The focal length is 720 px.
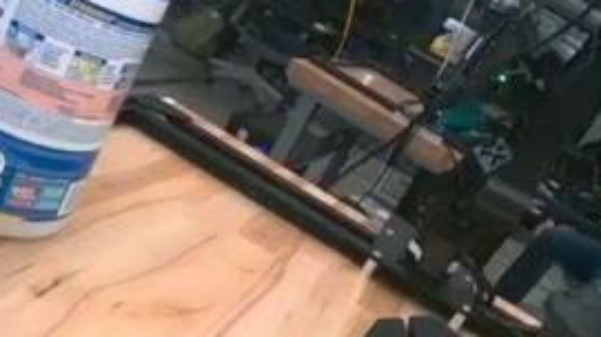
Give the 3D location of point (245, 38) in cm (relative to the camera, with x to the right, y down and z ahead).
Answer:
(-30.5, -73.1, 416.4)

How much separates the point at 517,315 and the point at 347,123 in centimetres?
138.6

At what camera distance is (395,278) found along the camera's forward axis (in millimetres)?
757

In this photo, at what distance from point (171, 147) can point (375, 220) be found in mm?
263

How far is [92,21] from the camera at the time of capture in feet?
1.36

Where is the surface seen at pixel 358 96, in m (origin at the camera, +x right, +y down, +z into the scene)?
(0.171, -0.206, 2.095)

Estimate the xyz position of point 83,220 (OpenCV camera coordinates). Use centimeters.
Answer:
(-16.3, 4.0, 55.4)

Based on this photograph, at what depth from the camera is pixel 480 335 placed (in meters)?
0.75

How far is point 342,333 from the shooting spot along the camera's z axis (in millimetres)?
591

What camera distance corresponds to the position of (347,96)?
6.765ft

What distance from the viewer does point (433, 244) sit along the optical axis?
2.488ft

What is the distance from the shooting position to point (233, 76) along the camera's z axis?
4.21 m

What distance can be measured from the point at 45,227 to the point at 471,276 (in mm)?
455

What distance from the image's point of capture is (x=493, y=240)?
742 mm

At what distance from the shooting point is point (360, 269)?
757mm

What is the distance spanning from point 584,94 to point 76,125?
1.535 feet
